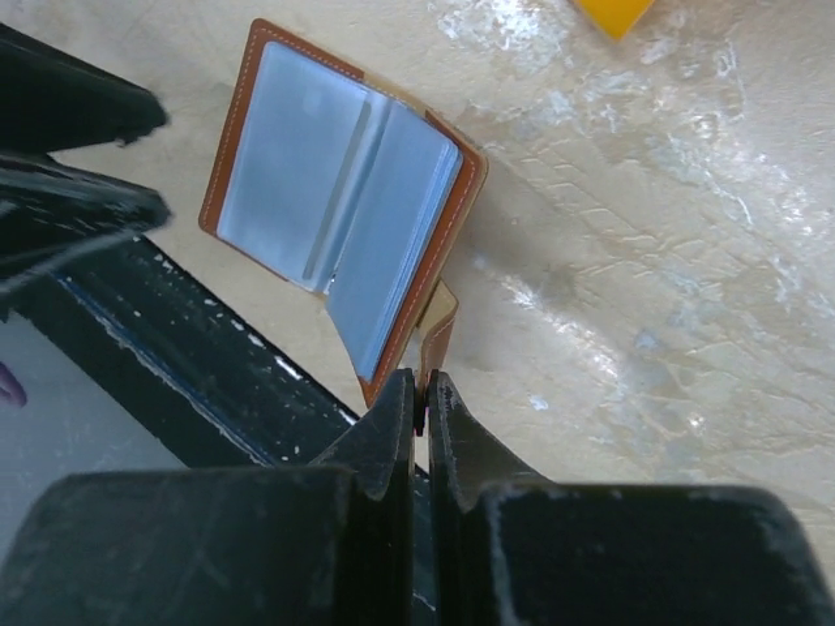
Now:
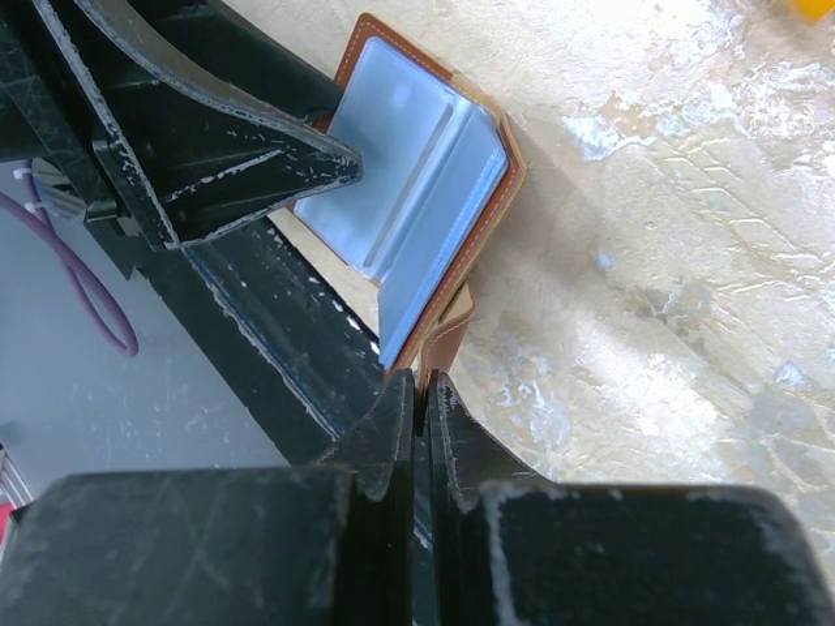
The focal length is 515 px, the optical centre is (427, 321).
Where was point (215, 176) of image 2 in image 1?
moved
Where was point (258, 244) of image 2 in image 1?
[147, 272]
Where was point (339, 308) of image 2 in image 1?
[240, 327]
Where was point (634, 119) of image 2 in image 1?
[489, 125]
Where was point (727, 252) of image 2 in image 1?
[582, 239]
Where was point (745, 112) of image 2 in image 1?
[581, 115]
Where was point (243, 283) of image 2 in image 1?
[136, 313]
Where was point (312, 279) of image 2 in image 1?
[208, 302]
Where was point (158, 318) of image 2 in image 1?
[47, 359]
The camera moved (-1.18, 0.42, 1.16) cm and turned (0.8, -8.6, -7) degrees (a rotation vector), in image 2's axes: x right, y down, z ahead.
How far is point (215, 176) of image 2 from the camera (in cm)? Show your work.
In image 1: it moved, so can't triangulate
Depth by eye ≈ 18.4 cm
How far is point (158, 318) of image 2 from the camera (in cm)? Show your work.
In image 1: (47, 359)
Lens distortion: small
Corrected for the turn = (47, 359) rotated by (-0.8, 8.6, 7) degrees = (153, 324)
Shift in y = 324 - 318 = 6 px, too small to triangulate
Depth by eye ≈ 36.2 cm
